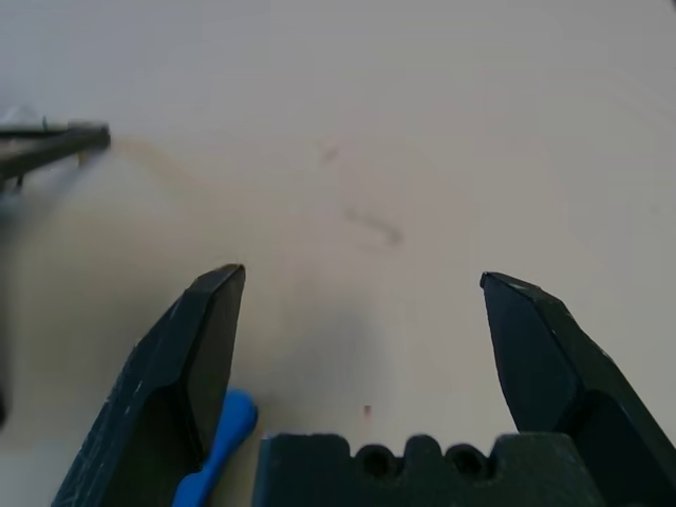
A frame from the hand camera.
Q: Using depth, how far is the point at (128, 437) from the point at (167, 322) (centimetres)?
A: 2.7 centimetres
Q: Using depth, how far is the point at (230, 445) from the point at (656, 154) (centimetres)?
A: 25.0 centimetres
Q: Using depth, how far is the point at (235, 448) from the point at (605, 109) (centimetres)?
A: 25.8 centimetres
